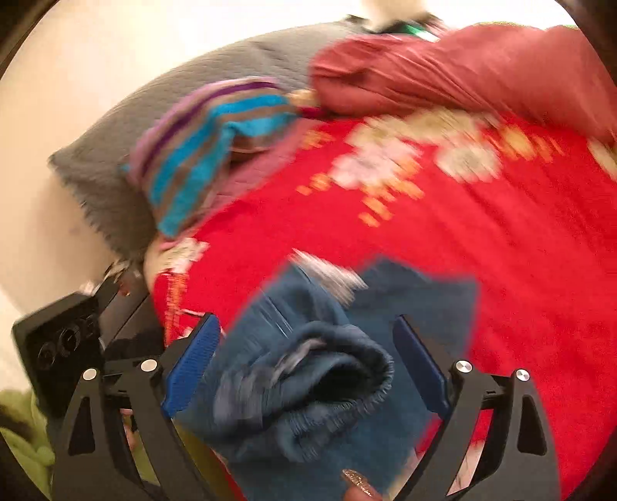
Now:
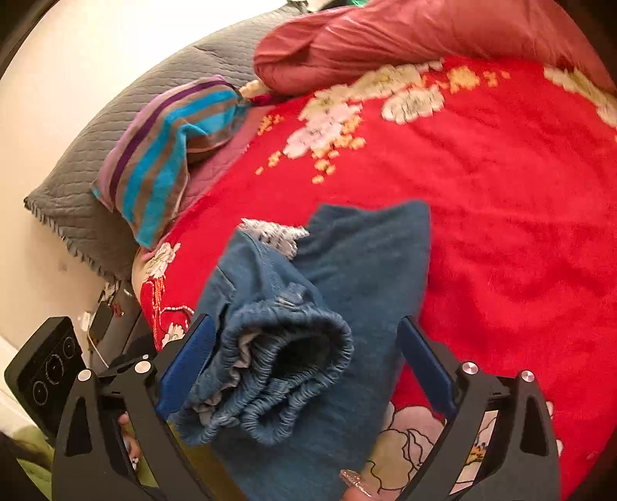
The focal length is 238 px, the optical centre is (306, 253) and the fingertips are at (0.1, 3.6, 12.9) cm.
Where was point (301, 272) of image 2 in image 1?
[350, 320]
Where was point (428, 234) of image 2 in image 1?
[474, 312]
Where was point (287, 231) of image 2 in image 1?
[344, 277]
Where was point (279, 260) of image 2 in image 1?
[334, 305]
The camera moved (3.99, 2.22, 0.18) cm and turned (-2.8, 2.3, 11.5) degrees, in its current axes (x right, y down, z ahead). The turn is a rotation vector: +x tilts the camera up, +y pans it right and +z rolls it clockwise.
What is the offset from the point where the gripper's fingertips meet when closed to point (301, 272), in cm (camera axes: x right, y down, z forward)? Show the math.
In image 1: (350, 320)
Lens distortion: small
Without the rotation = (350, 320) rotated by (2.8, -2.3, -11.5) degrees = (351, 298)
Parallax in x = 351 − 301 = 50 px
Pixels from centre = 351 − 306 = 45 px
Depth = (focal length × move right − pixels from centre × move ahead) / parallax = (238 × 3.99 − 45 × 0.18) / 50 = (949.62 − 8.1) / 50 = 941.52 / 50 = 18.8 cm
Right of the camera = (x − centre x) × depth / focal length = (301 − 306) × 18.8 / 238 = -0.4 cm
Down from the camera = (y − centre y) × depth / focal length = (272 − 253) × 18.8 / 238 = 1.5 cm
Offset = (right, down, depth) − fingertips = (-0.4, 1.5, 18.8) − (0.1, 3.6, 12.9) = (-0.5, -2.1, 5.9) cm
Is that point where the fingertips would close? no
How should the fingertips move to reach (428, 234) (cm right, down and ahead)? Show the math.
In image 1: (474, 312)
Lens distortion: too large to triangulate
Estimated depth ≈ 13.7 cm
Right of the camera ≈ 7.8 cm
Down from the camera ≈ -1.2 cm
Offset = (right, down, depth) − fingertips = (7.8, -1.2, 13.7) − (0.1, 3.6, 12.9) = (7.7, -4.8, 0.8) cm
Is that point where the fingertips would close? no
